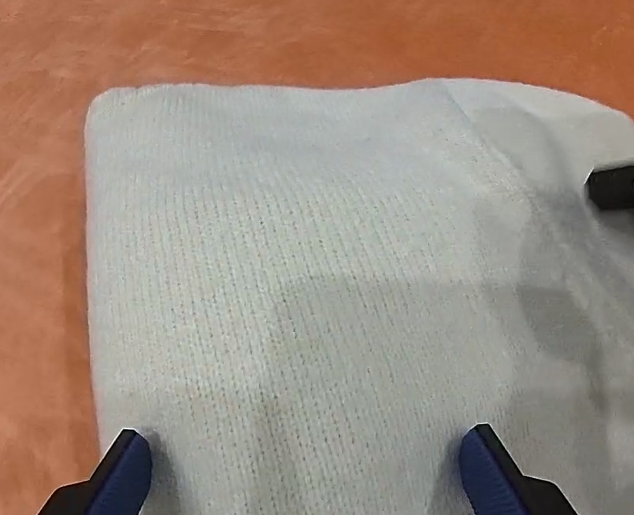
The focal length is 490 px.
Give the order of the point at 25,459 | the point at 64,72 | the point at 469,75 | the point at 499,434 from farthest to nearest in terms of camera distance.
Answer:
1. the point at 64,72
2. the point at 469,75
3. the point at 25,459
4. the point at 499,434

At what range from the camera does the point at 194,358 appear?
0.441 feet

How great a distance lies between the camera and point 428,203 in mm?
169

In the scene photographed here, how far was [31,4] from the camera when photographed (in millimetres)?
548

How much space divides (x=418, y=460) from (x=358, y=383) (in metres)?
0.027

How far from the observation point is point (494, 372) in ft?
0.443

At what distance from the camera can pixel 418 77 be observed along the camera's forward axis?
328 millimetres

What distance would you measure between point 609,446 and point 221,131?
18.4cm

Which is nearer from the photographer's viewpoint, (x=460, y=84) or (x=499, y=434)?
(x=499, y=434)

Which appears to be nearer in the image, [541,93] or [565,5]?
[541,93]

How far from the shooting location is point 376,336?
0.457 feet

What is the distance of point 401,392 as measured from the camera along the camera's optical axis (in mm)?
130

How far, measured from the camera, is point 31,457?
0.624 feet

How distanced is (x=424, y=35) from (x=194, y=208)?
0.287 meters

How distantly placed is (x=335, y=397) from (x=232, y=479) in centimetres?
3.5

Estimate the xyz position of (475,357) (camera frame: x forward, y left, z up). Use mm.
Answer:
(137, -47, -29)

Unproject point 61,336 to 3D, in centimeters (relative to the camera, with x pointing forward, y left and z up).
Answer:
(22.6, 13.1, -3.8)

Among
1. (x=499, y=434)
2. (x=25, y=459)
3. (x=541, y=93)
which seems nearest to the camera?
(x=499, y=434)

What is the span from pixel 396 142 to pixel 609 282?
0.098 meters

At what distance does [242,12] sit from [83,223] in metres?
0.260

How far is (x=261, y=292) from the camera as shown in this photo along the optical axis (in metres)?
0.146

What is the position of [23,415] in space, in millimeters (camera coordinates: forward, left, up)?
(202, 146, -74)
